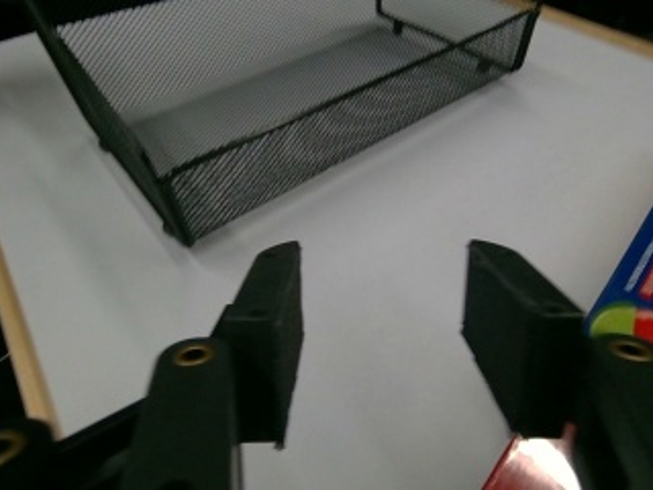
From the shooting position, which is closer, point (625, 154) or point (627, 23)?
point (625, 154)

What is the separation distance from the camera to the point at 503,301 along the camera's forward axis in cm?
7.9

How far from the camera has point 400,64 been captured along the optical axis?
39.4 centimetres

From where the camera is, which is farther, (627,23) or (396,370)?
(627,23)

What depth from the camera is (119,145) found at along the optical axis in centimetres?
25.7

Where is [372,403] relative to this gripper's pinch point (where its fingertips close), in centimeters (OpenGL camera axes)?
(0.7, -6.5, -8.7)

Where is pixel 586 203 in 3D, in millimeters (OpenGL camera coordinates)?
(163, 26, -269)

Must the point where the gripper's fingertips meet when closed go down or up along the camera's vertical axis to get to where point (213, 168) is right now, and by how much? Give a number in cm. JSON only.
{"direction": "up", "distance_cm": 4.5}

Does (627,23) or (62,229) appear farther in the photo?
(627,23)

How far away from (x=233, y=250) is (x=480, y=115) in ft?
0.700

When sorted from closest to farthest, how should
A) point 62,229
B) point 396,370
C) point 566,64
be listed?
point 396,370 → point 62,229 → point 566,64

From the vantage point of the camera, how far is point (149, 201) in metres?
0.273

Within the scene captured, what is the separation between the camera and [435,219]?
26.9 cm

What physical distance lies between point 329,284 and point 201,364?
0.178 metres

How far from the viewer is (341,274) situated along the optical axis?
9.70 inches

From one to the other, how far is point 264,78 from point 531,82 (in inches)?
8.98

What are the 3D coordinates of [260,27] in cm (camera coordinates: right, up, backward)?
(-6.9, 22.7, -46.4)

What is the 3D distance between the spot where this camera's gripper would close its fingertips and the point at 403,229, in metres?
0.157

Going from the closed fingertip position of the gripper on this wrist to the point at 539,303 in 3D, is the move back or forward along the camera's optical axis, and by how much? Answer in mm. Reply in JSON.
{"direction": "back", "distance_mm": 40}

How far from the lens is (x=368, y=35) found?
43.3 cm

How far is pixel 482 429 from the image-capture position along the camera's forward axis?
188mm

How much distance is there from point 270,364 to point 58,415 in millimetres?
182

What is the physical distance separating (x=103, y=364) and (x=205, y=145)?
0.565 ft

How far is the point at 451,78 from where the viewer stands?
12.04 inches

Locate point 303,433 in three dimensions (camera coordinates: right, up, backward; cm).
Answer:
(-1.0, -8.2, -19.3)

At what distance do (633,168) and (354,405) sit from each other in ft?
0.810

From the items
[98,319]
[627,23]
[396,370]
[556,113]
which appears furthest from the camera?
[627,23]
